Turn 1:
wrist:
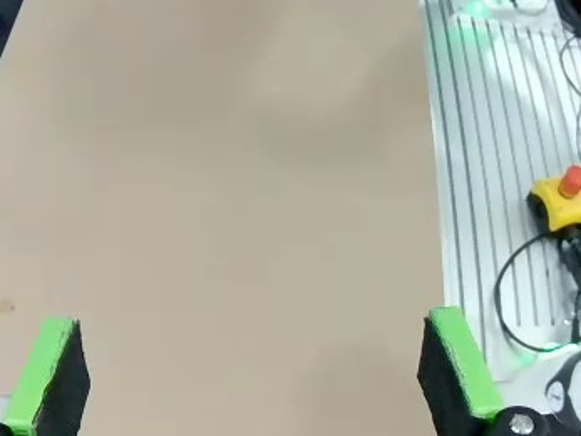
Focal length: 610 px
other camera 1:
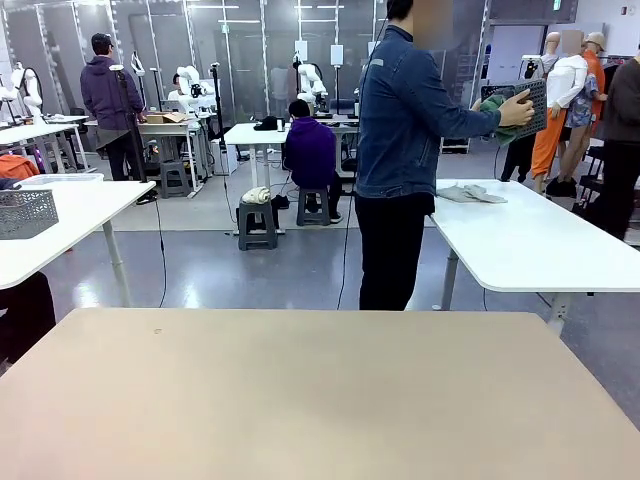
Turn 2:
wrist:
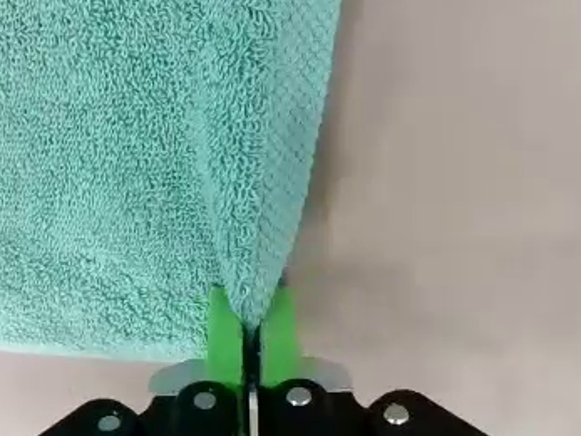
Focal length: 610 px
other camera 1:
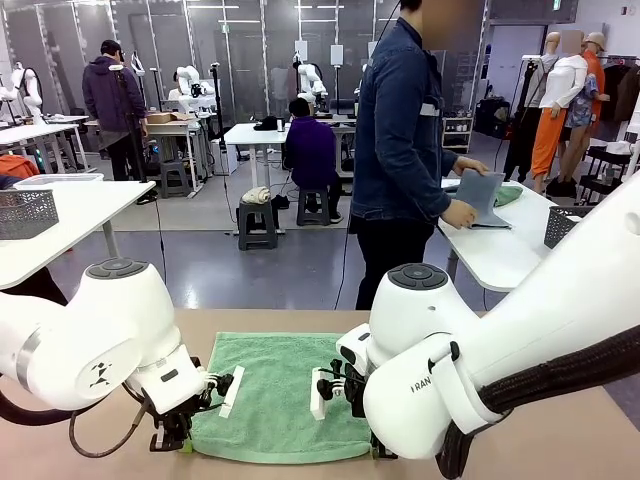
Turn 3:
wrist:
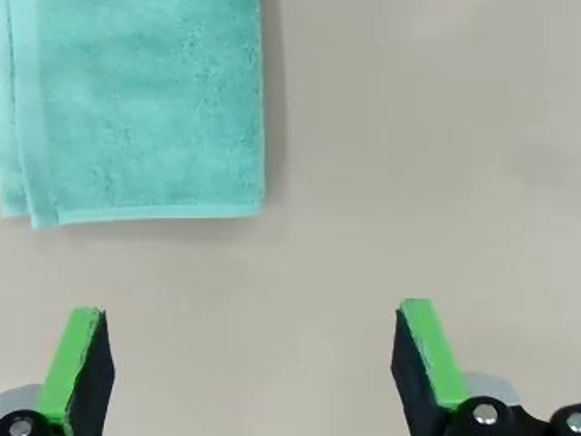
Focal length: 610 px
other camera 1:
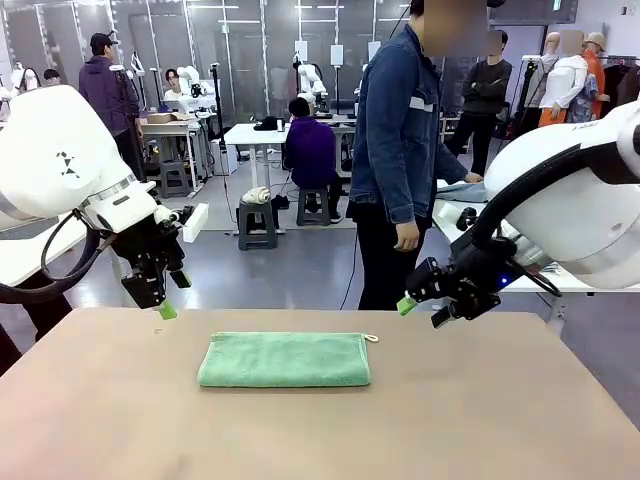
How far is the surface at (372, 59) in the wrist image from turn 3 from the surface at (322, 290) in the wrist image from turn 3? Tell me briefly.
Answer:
Roughly 14 cm in a straight line.
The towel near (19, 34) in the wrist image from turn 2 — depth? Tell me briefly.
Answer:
About 13 cm.
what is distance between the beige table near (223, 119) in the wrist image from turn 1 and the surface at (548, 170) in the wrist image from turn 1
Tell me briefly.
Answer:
Best guess: 57 cm.
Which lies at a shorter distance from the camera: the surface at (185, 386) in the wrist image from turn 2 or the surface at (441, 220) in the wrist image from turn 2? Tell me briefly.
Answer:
The surface at (185, 386) in the wrist image from turn 2 sits closer.
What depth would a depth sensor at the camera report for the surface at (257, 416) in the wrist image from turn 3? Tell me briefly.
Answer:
It's about 38 cm away.
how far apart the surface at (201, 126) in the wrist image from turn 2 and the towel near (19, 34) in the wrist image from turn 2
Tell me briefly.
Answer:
That's roughly 5 cm.
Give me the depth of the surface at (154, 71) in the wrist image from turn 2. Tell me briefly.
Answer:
The depth is 13 cm.
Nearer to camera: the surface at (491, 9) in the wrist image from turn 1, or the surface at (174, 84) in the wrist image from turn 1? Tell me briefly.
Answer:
The surface at (174, 84) in the wrist image from turn 1 is nearer.
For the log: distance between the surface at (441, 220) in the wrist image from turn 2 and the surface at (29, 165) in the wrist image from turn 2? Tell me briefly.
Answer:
Around 10 cm.
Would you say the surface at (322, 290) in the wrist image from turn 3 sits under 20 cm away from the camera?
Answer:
no
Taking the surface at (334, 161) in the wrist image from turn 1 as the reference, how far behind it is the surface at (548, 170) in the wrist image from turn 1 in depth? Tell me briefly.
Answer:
Close to 21 cm.
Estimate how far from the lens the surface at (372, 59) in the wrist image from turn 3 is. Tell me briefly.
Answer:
Around 34 cm.
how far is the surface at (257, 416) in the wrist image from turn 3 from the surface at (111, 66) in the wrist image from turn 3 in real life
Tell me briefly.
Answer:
My estimate is 24 cm.
